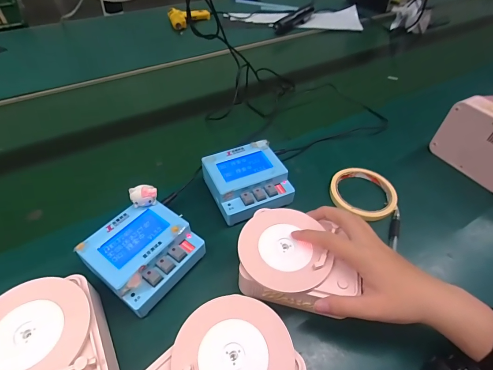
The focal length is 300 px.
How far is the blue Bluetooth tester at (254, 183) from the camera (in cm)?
42.4
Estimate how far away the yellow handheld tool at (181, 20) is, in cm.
92.7
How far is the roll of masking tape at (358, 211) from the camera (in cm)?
43.9
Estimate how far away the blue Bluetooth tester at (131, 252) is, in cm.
34.4
